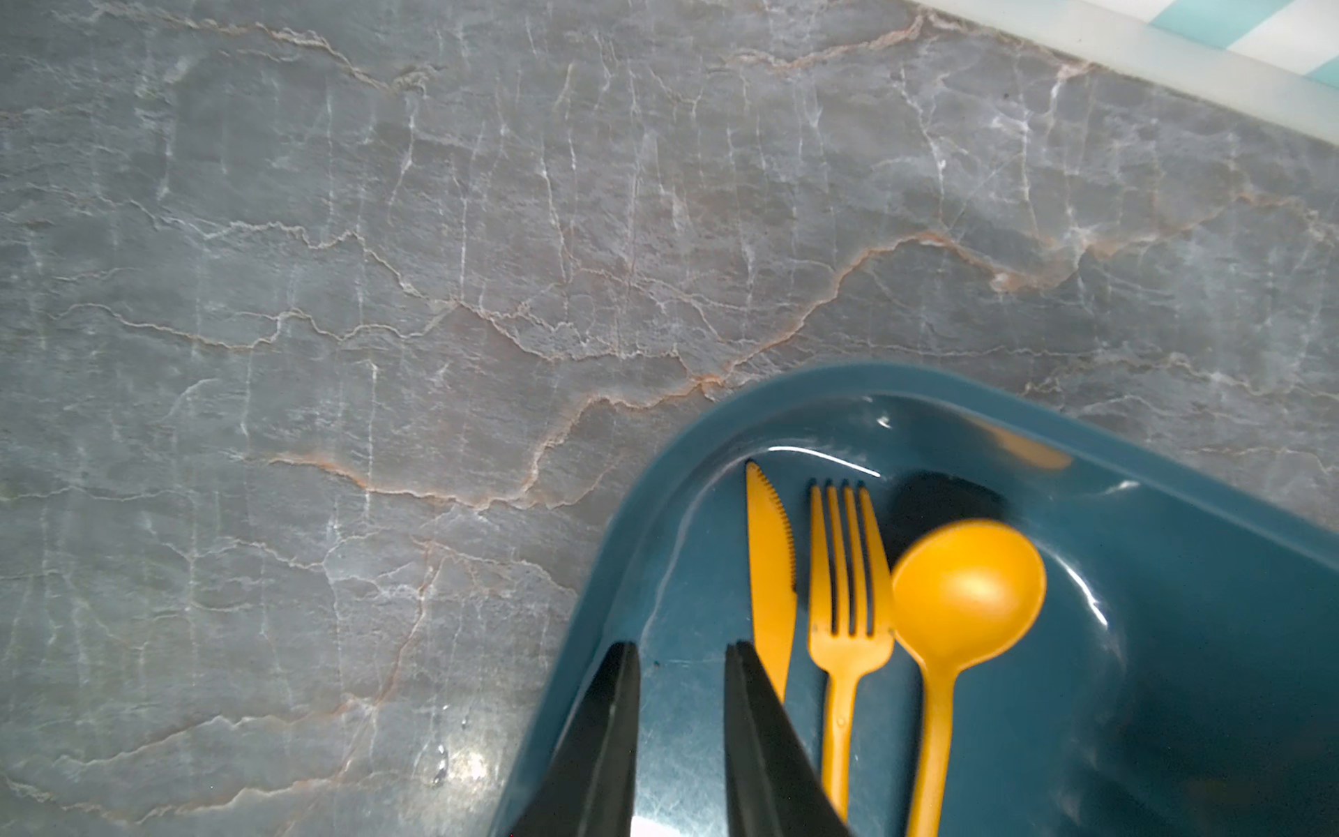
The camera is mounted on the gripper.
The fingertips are five centimetres off the table.
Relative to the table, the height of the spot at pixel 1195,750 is two centimetres.
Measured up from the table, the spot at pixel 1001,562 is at two centimetres.
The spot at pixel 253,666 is zero centimetres above the table.
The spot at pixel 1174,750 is two centimetres above the table.
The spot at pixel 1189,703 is two centimetres above the table.
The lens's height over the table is fifteen centimetres.
